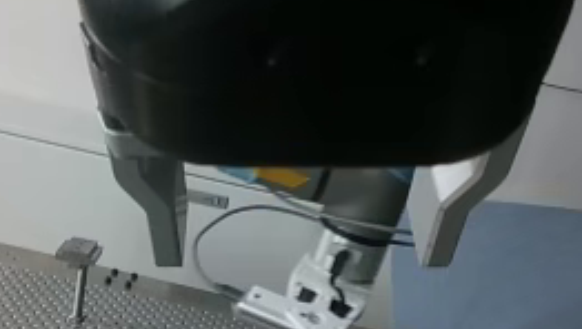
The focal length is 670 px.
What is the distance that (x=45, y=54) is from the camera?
1.619m

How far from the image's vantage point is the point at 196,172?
4.656 ft

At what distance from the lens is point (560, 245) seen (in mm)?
1297

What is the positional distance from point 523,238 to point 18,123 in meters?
1.063

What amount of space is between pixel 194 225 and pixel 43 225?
1.101 feet

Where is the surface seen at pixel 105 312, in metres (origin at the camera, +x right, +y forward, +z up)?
(-0.244, 0.865, -0.194)

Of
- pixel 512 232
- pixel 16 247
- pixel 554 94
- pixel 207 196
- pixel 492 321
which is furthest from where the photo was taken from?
pixel 554 94

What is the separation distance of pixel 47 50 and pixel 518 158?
1.131m

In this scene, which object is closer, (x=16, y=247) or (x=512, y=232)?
(x=16, y=247)

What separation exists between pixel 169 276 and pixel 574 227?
33.13 inches

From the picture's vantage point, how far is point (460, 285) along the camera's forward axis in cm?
118.0

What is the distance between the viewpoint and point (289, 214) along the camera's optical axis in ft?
4.662

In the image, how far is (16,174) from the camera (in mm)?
1423

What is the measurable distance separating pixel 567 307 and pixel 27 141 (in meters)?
1.085

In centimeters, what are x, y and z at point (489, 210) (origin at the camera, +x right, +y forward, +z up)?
(40.1, 139.0, -9.3)

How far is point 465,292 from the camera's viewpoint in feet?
3.816

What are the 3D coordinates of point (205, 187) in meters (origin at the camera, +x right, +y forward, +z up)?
(-0.182, 1.426, -0.049)

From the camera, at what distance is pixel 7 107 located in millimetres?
1534

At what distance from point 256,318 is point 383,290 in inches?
36.25

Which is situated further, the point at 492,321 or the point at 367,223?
the point at 492,321

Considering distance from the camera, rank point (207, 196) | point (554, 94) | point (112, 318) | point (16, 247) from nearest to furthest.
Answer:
point (112, 318)
point (16, 247)
point (207, 196)
point (554, 94)

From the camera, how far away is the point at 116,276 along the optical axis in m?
0.966

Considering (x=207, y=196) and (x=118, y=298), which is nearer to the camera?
(x=118, y=298)
